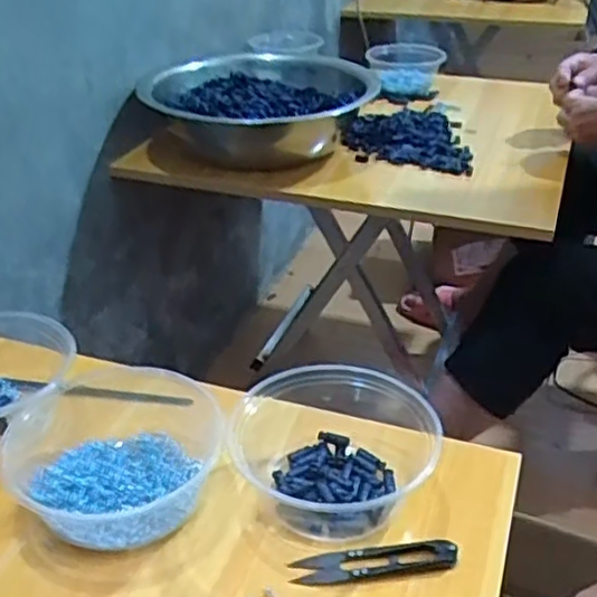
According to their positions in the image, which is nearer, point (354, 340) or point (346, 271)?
point (346, 271)

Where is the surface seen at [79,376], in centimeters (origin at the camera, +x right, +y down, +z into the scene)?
(-18.2, 6.5, 61.0)

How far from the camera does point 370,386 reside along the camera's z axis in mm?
524

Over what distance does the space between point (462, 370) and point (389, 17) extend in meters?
1.103

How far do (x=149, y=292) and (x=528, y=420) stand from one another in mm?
687

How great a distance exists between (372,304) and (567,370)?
1.502 ft

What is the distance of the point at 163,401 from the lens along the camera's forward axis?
0.583m

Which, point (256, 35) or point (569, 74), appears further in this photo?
point (256, 35)

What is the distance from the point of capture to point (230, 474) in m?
0.514

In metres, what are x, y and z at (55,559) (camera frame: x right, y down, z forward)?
(-0.155, 0.166, 0.459)

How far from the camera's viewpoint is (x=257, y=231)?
1.597 meters

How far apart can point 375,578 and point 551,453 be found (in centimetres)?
88.8

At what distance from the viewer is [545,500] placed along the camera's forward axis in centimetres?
116.7

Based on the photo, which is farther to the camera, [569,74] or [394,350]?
[394,350]

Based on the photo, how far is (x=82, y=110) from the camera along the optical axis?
930mm

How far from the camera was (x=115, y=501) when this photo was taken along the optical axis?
18.95 inches

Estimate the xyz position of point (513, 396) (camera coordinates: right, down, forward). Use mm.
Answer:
(293, 134, 1009)

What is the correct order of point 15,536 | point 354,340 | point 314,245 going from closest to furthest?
1. point 15,536
2. point 354,340
3. point 314,245

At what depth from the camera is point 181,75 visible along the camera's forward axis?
104.3cm

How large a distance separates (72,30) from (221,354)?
0.667 metres

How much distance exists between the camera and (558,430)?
128.1 centimetres

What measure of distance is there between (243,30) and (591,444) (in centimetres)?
92.9

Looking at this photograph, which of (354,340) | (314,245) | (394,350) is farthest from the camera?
(314,245)
